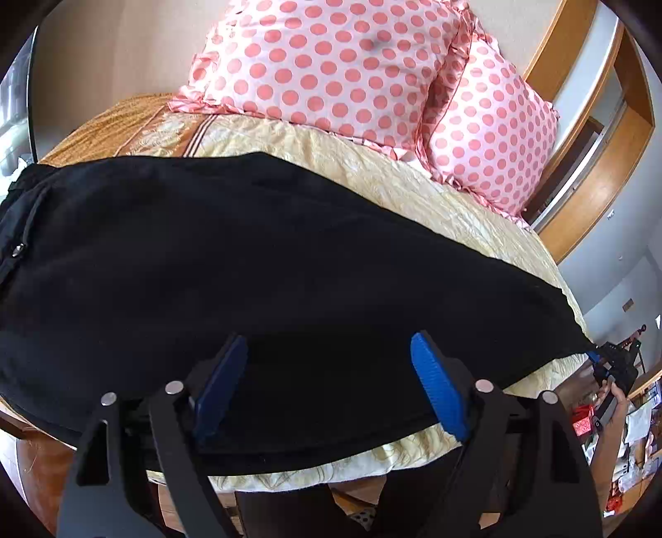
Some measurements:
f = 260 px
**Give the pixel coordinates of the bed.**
(476,223)

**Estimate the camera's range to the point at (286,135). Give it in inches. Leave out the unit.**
13.7

